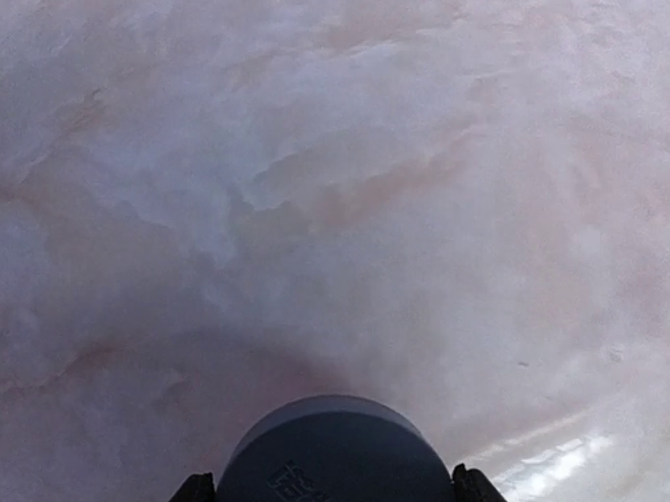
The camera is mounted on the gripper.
Using depth, how far is the surface at (x=266, y=52) from the dark blue-grey bottle cap at (x=336, y=482)? A rough figure will do.
roughly 12 cm
Which is the closer of the two, the surface at (x=333, y=164) or the dark blue-grey bottle cap at (x=336, y=482)?
the dark blue-grey bottle cap at (x=336, y=482)
Which lies at the greater depth: the surface at (x=656, y=310) or the surface at (x=46, y=394)?
the surface at (x=656, y=310)
How far do you reckon the surface at (x=333, y=164) is from the surface at (x=294, y=225)? A rough figure will do.
roughly 2 cm
What depth would a depth sensor at the camera report for the surface at (x=63, y=92)? A rough figure will do.
roughly 12 cm
What is the distance between the camera and the surface at (x=294, y=225)? A rough figure will do.
roughly 13 cm
